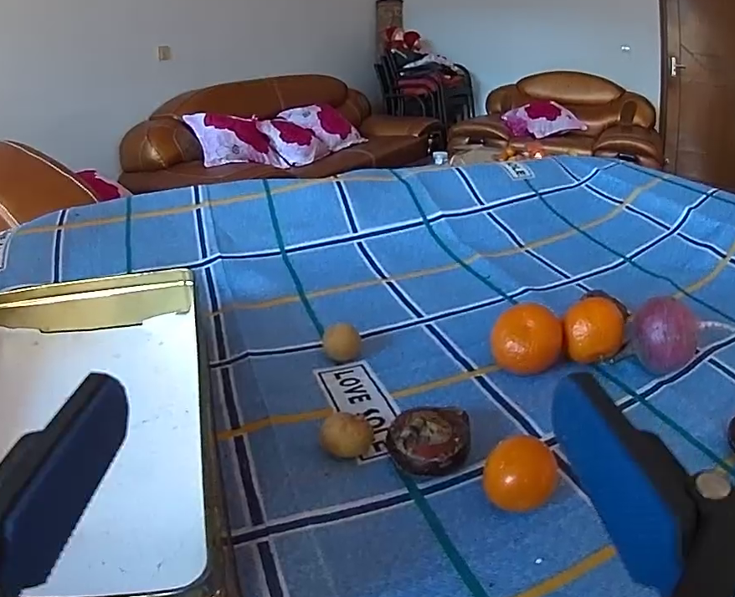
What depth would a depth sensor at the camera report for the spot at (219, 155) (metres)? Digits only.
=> 2.42
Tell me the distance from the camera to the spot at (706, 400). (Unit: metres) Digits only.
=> 0.27
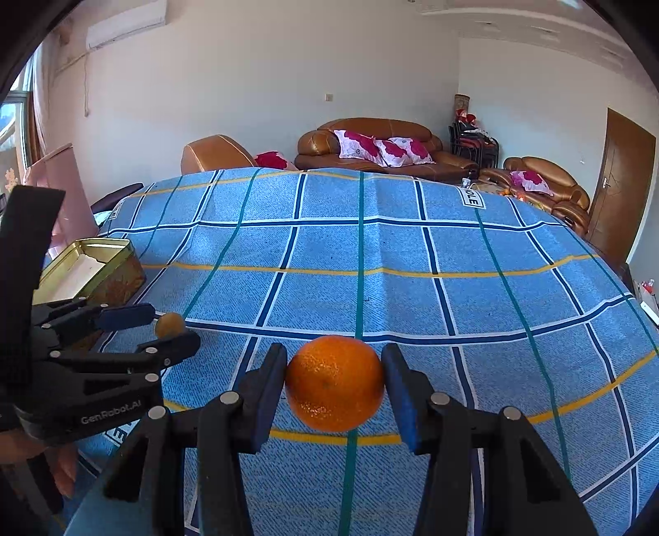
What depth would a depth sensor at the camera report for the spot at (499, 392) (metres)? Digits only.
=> 0.14
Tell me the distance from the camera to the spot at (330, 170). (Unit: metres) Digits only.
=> 0.33
